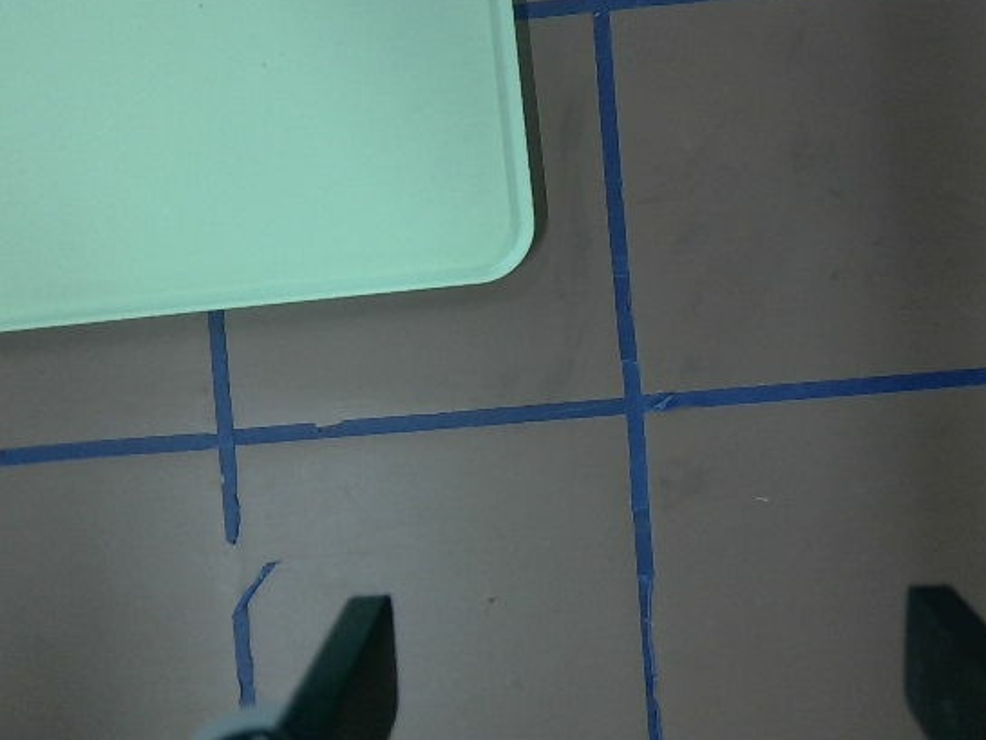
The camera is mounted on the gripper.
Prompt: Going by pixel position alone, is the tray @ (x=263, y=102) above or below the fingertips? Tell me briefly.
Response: In the photo, the tray @ (x=263, y=102) is above the fingertips.

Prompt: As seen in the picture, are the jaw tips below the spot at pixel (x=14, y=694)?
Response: No.

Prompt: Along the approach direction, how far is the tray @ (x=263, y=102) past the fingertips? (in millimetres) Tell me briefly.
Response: Depth-wise, along the approach, the tray @ (x=263, y=102) lies in front of the fingers by 347 mm.

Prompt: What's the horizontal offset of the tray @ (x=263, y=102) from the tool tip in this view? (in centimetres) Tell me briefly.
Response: Lining my fingers up with the tray @ (x=263, y=102) takes a sideways move of 20.2 cm left.

